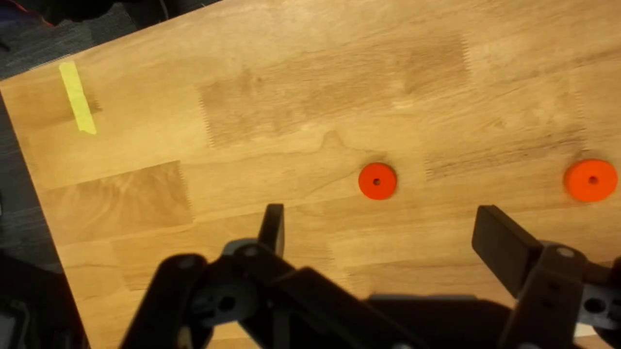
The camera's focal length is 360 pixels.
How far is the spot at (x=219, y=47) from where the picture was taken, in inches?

14.9 in.

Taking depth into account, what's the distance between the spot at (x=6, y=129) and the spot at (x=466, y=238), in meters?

1.881 m.

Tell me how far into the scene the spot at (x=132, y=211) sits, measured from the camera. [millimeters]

451 mm.

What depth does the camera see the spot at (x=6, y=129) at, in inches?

59.7 in.

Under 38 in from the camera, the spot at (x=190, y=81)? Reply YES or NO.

YES.

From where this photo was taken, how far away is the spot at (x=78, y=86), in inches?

17.1 in.

